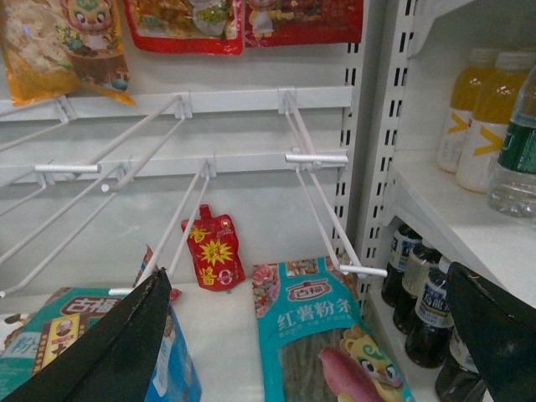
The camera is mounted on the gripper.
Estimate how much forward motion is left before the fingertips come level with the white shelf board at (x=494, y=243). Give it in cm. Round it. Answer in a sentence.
Only counting the approach direction, the white shelf board at (x=494, y=243) is forward of the fingertip plane by 23 cm.

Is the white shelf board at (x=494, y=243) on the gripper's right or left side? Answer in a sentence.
With the gripper as reference, the white shelf board at (x=494, y=243) sits to the right.

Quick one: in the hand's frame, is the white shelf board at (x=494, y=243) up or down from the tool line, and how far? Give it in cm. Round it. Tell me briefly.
The gripper should go 16 cm down.

